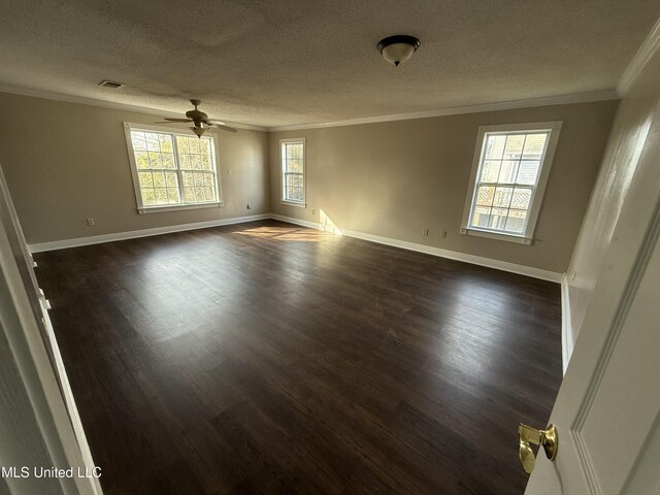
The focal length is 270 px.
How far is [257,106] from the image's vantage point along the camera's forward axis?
4.30 m

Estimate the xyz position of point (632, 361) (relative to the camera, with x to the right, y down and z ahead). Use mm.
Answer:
(480, 181, 427)

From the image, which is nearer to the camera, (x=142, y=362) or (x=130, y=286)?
(x=142, y=362)

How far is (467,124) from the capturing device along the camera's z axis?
412 cm

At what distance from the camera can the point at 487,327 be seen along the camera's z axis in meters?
2.65

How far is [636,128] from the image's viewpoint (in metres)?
1.94

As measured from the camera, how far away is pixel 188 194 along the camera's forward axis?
5879 millimetres

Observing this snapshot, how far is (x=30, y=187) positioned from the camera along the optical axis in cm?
401

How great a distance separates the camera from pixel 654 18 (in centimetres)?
164

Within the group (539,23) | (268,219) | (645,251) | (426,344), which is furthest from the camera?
(268,219)

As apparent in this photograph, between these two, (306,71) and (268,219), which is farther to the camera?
(268,219)

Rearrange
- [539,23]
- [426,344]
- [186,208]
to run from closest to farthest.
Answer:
[539,23]
[426,344]
[186,208]

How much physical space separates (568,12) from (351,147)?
13.5 ft

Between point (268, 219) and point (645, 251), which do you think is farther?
point (268, 219)

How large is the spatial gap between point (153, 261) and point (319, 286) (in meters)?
2.63

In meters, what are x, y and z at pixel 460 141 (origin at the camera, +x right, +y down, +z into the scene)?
(2.05, -1.66, 4.23)

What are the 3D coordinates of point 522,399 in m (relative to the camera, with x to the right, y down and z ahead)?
(1.30, 1.03, 1.82)

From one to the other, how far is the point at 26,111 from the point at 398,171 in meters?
5.74

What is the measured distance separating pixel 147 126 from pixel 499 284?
6.43 meters

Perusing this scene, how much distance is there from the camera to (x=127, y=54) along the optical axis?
2.37 meters

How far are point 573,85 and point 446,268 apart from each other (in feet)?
8.49

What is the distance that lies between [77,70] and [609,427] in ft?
14.8

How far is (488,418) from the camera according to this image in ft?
5.49
